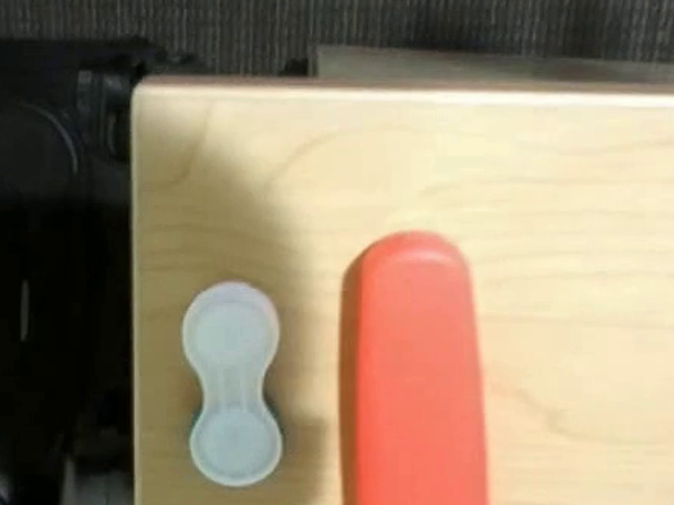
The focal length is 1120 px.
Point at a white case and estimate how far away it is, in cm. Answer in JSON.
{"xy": [231, 384], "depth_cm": 35.2}
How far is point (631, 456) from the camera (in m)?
0.366
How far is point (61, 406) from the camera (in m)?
0.981
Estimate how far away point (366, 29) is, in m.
1.057
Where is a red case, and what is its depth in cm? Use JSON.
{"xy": [422, 413], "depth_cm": 34.4}
